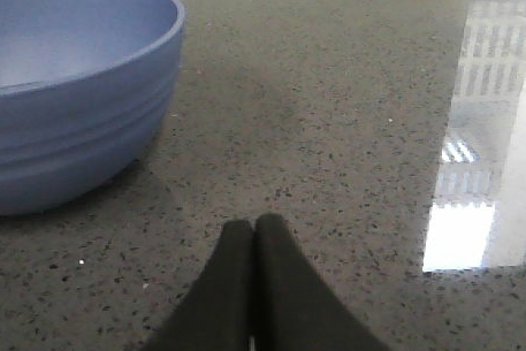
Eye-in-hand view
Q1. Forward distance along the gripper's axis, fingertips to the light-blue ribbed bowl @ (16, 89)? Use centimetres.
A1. 7 centimeters.

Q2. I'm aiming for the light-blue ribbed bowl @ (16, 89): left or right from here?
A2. Left.

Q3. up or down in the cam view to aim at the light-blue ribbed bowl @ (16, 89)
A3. Up.

